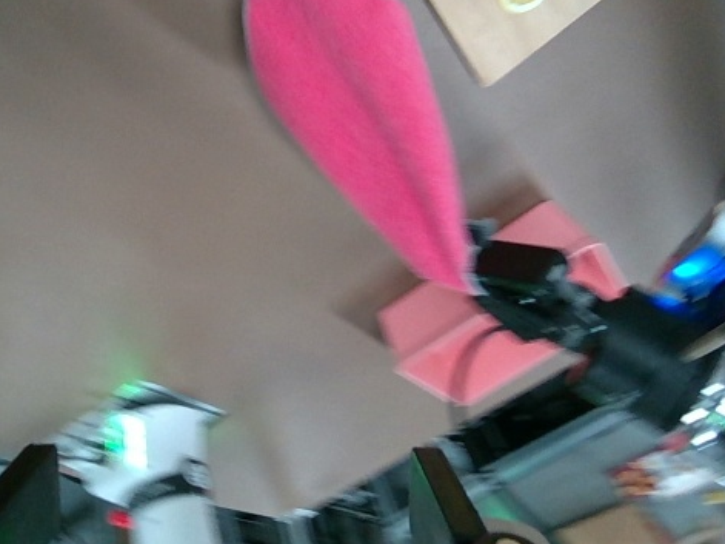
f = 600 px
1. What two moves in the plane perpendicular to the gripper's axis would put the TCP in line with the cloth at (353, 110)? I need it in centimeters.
Go 8.2 centimeters to the right and 13.9 centimeters up.
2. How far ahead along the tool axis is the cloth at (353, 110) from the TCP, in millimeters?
398 millimeters.
